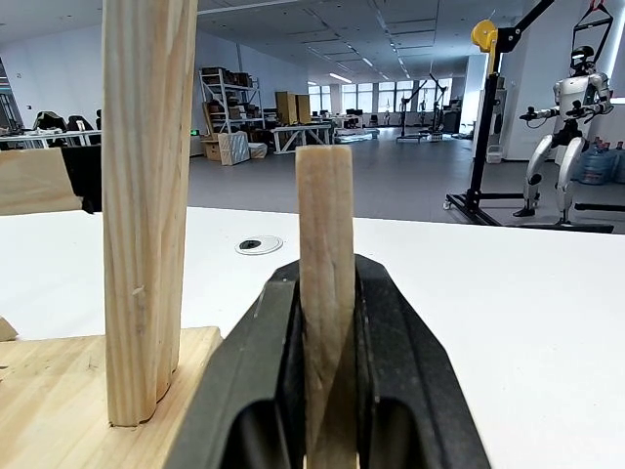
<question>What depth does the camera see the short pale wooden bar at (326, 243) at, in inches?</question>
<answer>around 2.6 in</answer>
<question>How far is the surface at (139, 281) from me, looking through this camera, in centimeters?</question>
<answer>around 11.0 cm</answer>
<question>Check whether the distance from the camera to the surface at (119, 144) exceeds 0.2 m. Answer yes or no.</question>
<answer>no</answer>
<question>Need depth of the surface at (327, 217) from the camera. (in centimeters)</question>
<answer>around 6.7 cm</answer>
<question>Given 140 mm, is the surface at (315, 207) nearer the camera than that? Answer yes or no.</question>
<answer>yes</answer>
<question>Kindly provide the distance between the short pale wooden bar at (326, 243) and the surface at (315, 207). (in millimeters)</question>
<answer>around 9 mm</answer>
